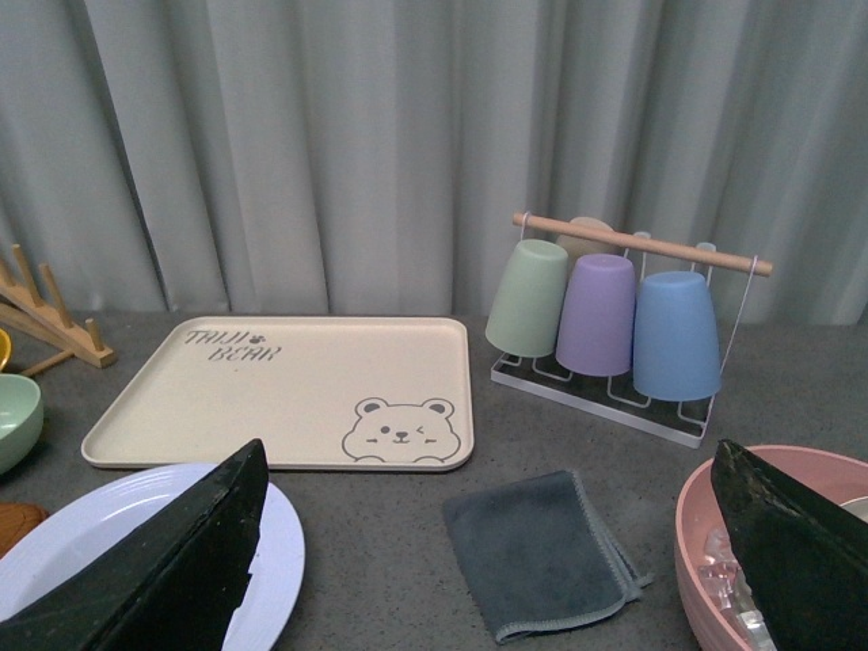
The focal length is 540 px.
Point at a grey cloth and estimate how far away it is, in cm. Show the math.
Position in the image: (544, 566)
Edge pixels: (466, 578), (608, 533)
Size in the image = √((608 - 466)² + (578 - 533)²) = 149 px
Physical size ≈ 12.1 cm
Depth = focal length × physical size / size in the image = 540 × 12.1 / 149 = 43.9 cm
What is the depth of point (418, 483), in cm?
49.1
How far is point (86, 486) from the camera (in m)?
0.491
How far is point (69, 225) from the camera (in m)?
0.702
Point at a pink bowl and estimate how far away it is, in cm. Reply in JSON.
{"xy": [838, 478], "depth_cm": 38.5}
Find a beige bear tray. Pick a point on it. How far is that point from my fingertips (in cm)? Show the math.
Where the fingertips would meet: at (477, 453), depth ≈ 10.0 cm
Beige bear tray: at (339, 392), depth ≈ 60.7 cm
Forward = object depth - fingertip depth = 60.7 - 10.0 = 50.7 cm
Right of the fingertips ≈ -11.5 cm
Down from the fingertips ≈ 4.5 cm
Total distance = √(forward² + right² + down²) = √(50.7² + (-11.5)² + 4.5²) = 52.2 cm
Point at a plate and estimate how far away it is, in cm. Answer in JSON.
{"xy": [86, 528], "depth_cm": 41.4}
